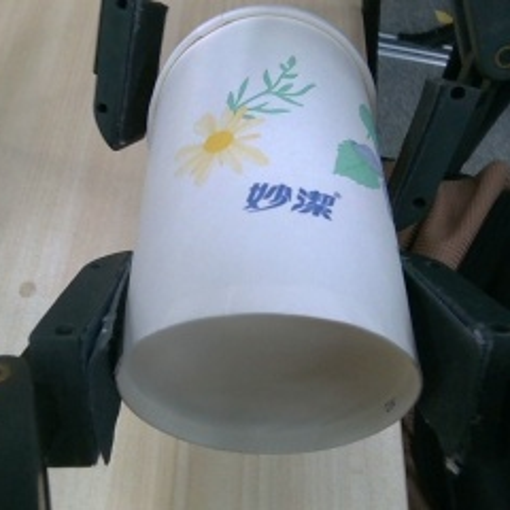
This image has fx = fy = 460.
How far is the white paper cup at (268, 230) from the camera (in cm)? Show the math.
Actual size ~ 4.3 cm
Edges: (137, 252), (387, 211)
Size in the image = sqrt((387 - 137)**2 + (252 - 211)**2) = 253 px
Depth = focal length * actual size / size in the image = 460 * 4.3 / 253 = 7.8 cm
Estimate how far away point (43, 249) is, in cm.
18.5
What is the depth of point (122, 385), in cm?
7.7
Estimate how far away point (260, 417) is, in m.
0.084
